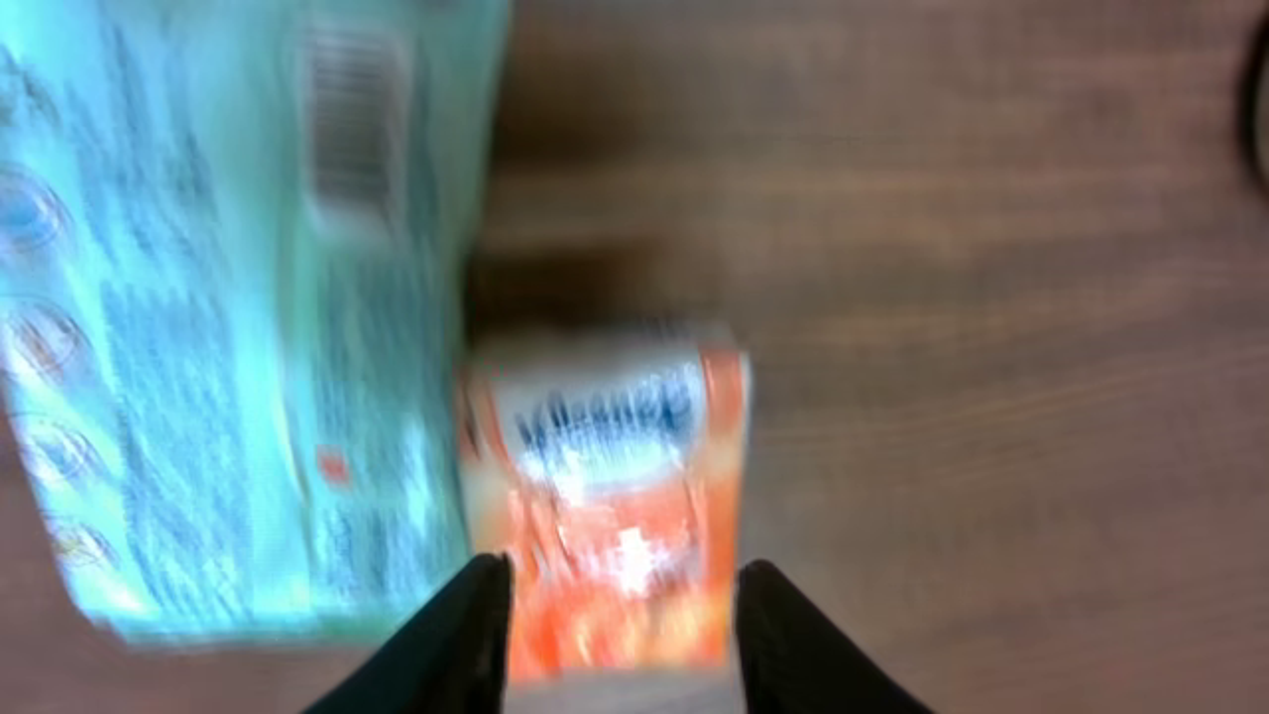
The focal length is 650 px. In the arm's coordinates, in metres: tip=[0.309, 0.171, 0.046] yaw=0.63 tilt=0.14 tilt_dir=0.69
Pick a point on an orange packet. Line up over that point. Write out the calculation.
Orange packet: at (605, 417)
Spot straight below the gripper: (614, 521)
Offset right in the picture: about 0.000 m
Offset up in the picture: about 0.019 m
Picture right, in the arm's axes = (cos(yaw), sin(yaw)) = (cos(0.63), sin(0.63)) = (0.808, 0.589)
Picture up, in the arm's axes = (-sin(yaw), cos(yaw)) = (-0.589, 0.808)
Move = offset right * picture right + offset up * picture up = 0.000 * (0.808, 0.589) + 0.019 * (-0.589, 0.808) = (-0.011, 0.015) m
Goal = tip + move = (0.309, 0.171) + (-0.011, 0.015) = (0.298, 0.186) m
Length of the move = sqrt((-0.011)^2 + 0.015^2) = 0.019 m
Lined up before moving (within 0.02 m)? 0.019 < 0.02, so yes
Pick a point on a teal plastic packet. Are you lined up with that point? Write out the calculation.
Teal plastic packet: at (244, 137)
Spot straight below the gripper: (614, 521)
Offset right in the picture: about -0.052 m
Offset up in the picture: about 0.061 m
Picture right, in the arm's axes = (cos(yaw), sin(yaw)) = (cos(0.63), sin(0.63)) = (0.808, 0.589)
Picture up, in the arm's axes = (-sin(yaw), cos(yaw)) = (-0.589, 0.808)
Move = offset right * picture right + offset up * picture up = -0.052 * (0.808, 0.589) + 0.061 * (-0.589, 0.808) = (-0.078, 0.019) m
Goal = tip + move = (0.309, 0.171) + (-0.078, 0.019) = (0.231, 0.190) m
Length of the move = sqrt((-0.078)^2 + 0.019^2) = 0.080 m
Lined up (within 0.02 m)? 0.080 >= 0.02, so no
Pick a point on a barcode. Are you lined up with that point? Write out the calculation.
Barcode: at (353, 58)
Spot straight below the gripper: (614, 521)
Offset right in the picture: about -0.034 m
Offset up in the picture: about 0.072 m
Picture right, in the arm's axes = (cos(yaw), sin(yaw)) = (cos(0.63), sin(0.63)) = (0.808, 0.589)
Picture up, in the arm's axes = (-sin(yaw), cos(yaw)) = (-0.589, 0.808)
Move = offset right * picture right + offset up * picture up = -0.034 * (0.808, 0.589) + 0.072 * (-0.589, 0.808) = (-0.070, 0.038) m
Goal = tip + move = (0.309, 0.171) + (-0.070, 0.038) = (0.239, 0.209) m
Length of the move = sqrt((-0.070)^2 + 0.038^2) = 0.080 m
Lined up (within 0.02 m)? 0.080 >= 0.02, so no
